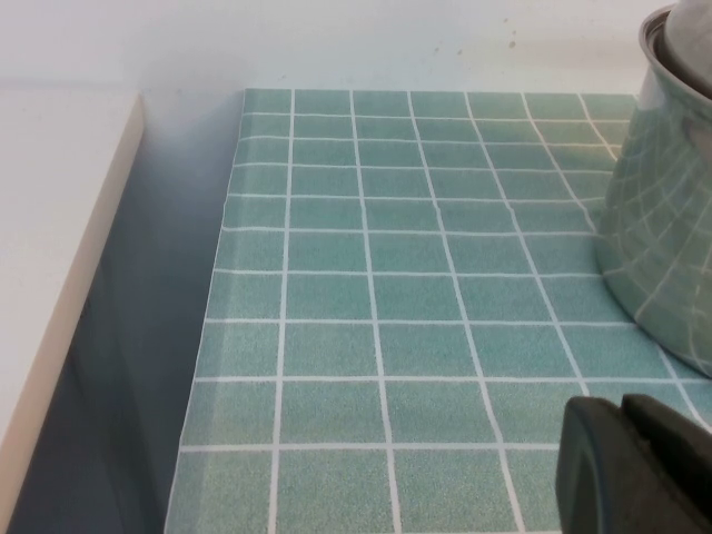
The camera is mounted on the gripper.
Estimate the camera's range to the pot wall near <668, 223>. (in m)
0.331 m, roughly.
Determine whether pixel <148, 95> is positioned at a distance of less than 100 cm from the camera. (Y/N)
Y
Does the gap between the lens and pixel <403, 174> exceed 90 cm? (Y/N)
N
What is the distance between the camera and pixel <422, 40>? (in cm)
Looks like 56.8 cm.
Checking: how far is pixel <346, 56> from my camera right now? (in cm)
About 57.2 cm from the camera.
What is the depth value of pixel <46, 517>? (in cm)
Depth: 88.9 cm.
